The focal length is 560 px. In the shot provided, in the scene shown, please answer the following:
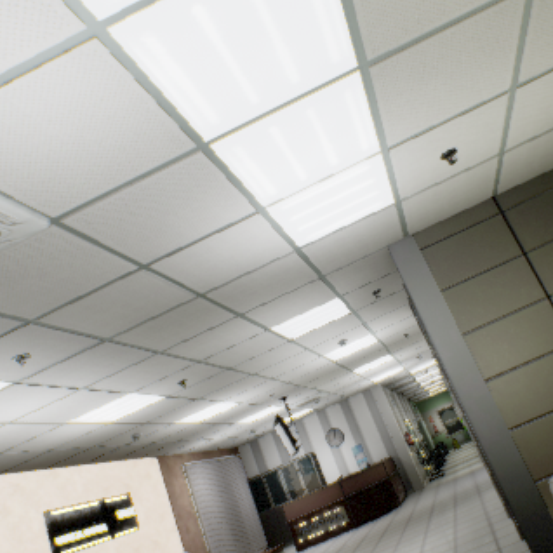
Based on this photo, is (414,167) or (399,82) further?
(414,167)

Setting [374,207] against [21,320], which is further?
[374,207]

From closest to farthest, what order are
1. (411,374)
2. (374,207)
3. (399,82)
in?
(399,82)
(374,207)
(411,374)

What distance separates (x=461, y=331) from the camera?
5.41 m

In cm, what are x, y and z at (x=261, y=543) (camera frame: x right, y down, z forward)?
(-35, 774, 1615)

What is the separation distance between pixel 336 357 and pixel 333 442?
7.65 metres

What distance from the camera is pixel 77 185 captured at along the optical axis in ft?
10.5

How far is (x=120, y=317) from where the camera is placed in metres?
5.08

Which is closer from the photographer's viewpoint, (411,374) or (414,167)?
(414,167)

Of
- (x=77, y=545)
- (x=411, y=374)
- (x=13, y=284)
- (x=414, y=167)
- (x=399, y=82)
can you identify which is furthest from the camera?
(x=411, y=374)

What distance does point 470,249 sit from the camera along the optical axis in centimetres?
559

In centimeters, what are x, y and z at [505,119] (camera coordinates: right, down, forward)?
(180, -123, 420)

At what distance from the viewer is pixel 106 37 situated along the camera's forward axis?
2396 mm

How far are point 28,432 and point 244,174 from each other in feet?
17.7

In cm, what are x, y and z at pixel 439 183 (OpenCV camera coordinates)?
(147, -83, 487)

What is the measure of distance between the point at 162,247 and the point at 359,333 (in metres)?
5.67

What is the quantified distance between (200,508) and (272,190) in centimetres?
1187

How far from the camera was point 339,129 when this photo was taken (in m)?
3.55

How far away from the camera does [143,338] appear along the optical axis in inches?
227

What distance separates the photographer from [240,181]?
3.74 meters

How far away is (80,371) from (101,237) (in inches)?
106

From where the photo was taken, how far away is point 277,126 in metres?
3.30

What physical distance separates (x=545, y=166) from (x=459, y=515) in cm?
606
